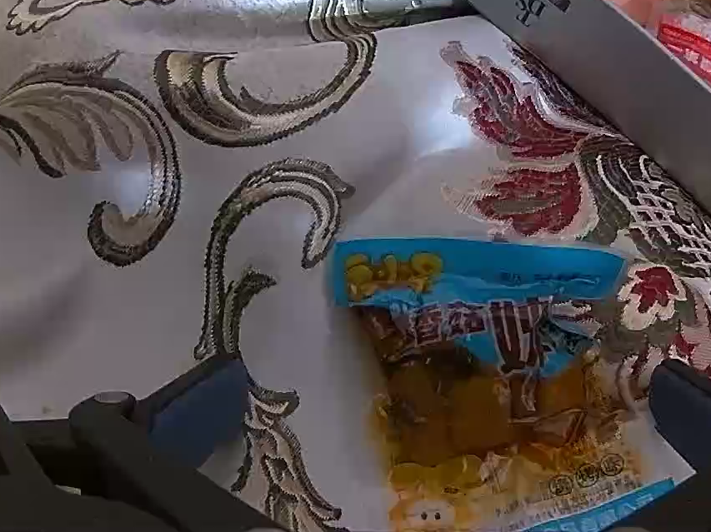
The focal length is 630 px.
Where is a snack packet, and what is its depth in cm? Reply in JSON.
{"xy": [498, 413], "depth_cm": 14.4}
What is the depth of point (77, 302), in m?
0.139
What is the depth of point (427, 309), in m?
0.151
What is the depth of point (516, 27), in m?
0.205
